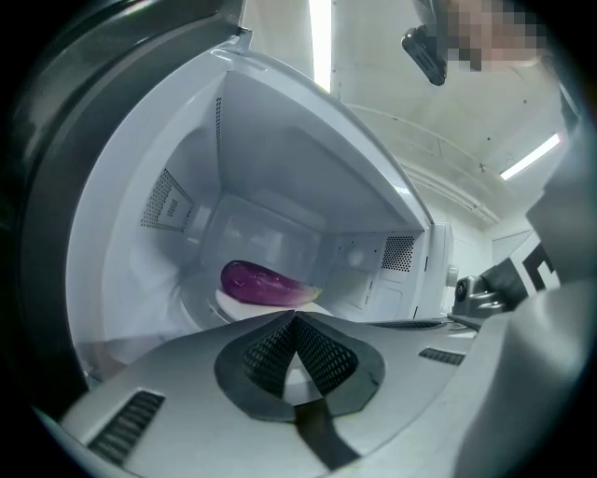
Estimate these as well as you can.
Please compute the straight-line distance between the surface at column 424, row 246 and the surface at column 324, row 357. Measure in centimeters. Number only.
20.7
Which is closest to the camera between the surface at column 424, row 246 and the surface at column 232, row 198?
surface at column 424, row 246
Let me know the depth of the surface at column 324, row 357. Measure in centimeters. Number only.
6.6
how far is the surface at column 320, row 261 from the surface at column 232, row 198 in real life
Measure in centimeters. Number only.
25.2
